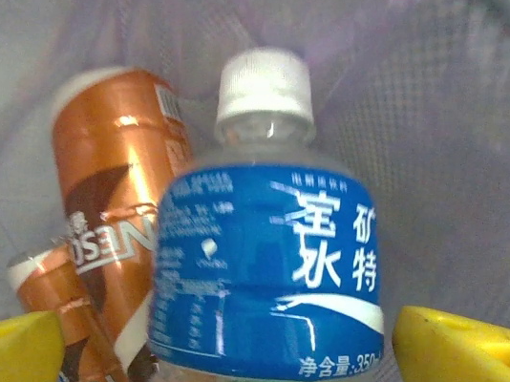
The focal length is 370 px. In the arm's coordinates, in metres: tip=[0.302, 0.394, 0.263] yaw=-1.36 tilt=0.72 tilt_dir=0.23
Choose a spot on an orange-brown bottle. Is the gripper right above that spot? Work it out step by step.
Orange-brown bottle: pixel (114, 197)
Spot straight below the gripper: (228, 327)
Offset right in the image ≈ -0.038 m
Offset up in the image ≈ 0.040 m
Image right, in the arm's axes = (cos(yaw), sin(yaw)) = (cos(-1.36), sin(-1.36)) = (0.209, -0.978)
Image up, in the arm's axes = (-sin(yaw), cos(yaw)) = (0.978, 0.209)
Move = offset right × image right + offset up × image up = -0.038 × (0.209, -0.978) + 0.040 × (0.978, 0.209) = (0.031, 0.046) m
New position = tip + move = (0.302, 0.394) + (0.031, 0.046) = (0.333, 0.440) m
Distance to move = √(0.031² + 0.046²) = 0.055 m
Lined up (within 0.02 m)? 0.055 ≥ 0.02, so no
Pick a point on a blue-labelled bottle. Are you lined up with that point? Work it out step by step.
Blue-labelled bottle: pixel (271, 263)
Spot straight below the gripper: (228, 327)
Offset right in the image ≈ 0.009 m
Offset up in the image ≈ 0.014 m
Image right, in the arm's axes = (cos(yaw), sin(yaw)) = (cos(-1.36), sin(-1.36)) = (0.209, -0.978)
Image up, in the arm's axes = (-sin(yaw), cos(yaw)) = (0.978, 0.209)
Move = offset right × image right + offset up × image up = 0.009 × (0.209, -0.978) + 0.014 × (0.978, 0.209) = (0.016, -0.006) m
New position = tip + move = (0.302, 0.394) + (0.016, -0.006) = (0.318, 0.388) m
Distance to move = √(0.016² + (-0.006)²) = 0.017 m
Lined up (within 0.02 m)? 0.017 < 0.02, so yes
